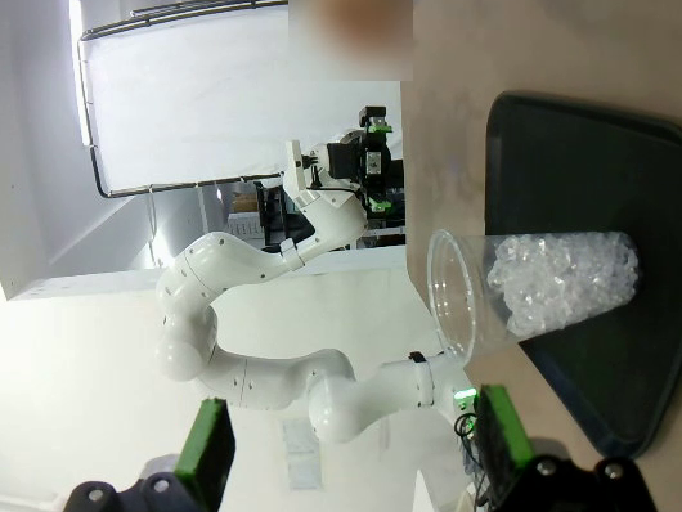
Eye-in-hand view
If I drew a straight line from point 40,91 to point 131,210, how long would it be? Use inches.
63.0 in.
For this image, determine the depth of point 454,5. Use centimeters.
56.0 cm.
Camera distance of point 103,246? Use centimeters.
327.7 cm.
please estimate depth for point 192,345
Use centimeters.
79.2 cm.
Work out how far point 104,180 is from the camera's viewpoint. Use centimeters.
227.9 cm.
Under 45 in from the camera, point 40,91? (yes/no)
No.
